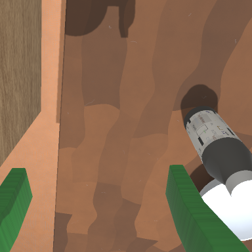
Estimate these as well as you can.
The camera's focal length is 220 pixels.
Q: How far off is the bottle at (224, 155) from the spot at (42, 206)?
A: 175.3 centimetres
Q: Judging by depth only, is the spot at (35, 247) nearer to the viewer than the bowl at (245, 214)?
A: No
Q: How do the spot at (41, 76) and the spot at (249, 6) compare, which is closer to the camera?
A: The spot at (249, 6)
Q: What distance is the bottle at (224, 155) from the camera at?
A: 23.2 centimetres
